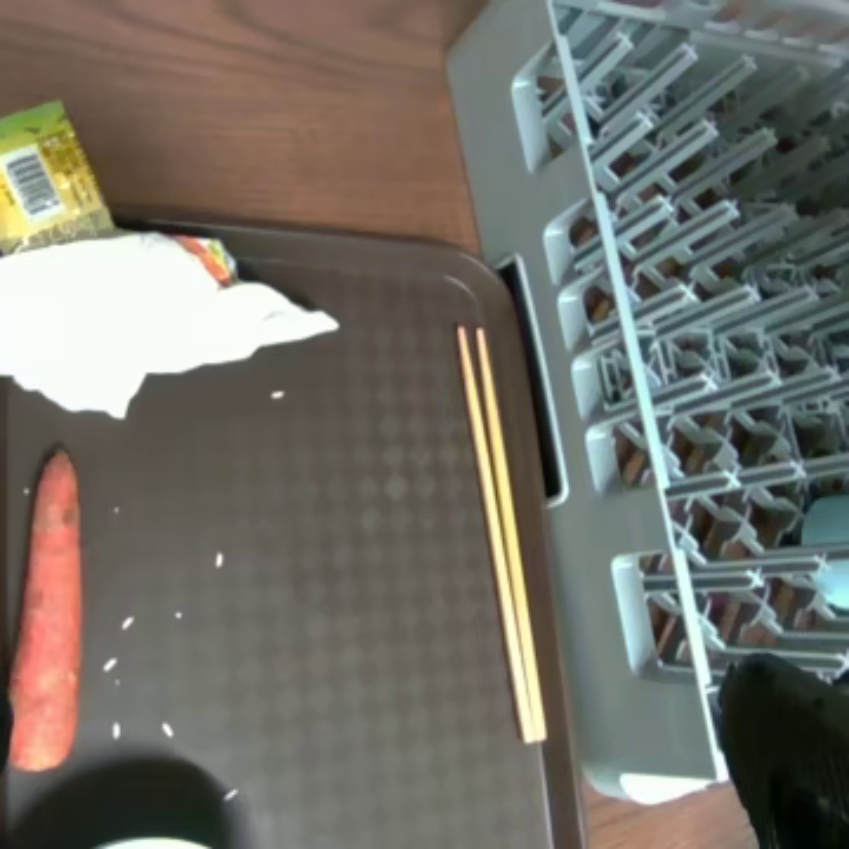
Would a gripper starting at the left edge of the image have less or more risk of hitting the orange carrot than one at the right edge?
More

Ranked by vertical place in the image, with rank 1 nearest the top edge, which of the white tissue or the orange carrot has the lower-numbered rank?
The white tissue

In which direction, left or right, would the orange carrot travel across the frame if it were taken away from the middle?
Left

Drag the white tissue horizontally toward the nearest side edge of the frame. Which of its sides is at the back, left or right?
Right

